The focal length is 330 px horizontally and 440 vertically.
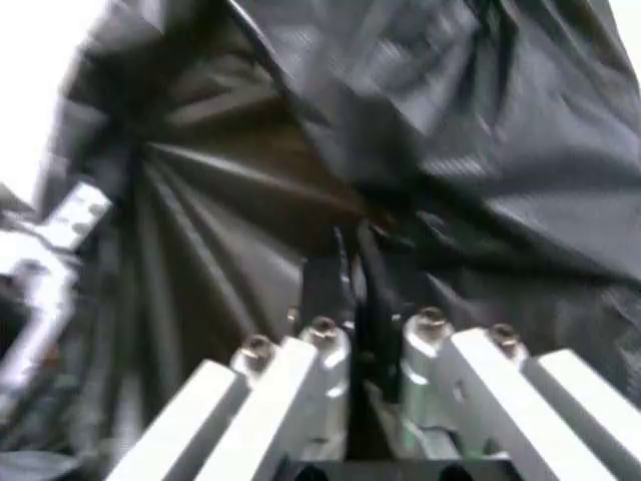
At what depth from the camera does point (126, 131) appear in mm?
169

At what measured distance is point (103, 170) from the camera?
0.168 meters

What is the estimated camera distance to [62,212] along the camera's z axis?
0.527ft

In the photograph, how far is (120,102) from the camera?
0.535ft

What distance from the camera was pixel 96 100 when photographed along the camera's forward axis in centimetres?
16.1

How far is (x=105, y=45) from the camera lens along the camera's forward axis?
15.1 centimetres
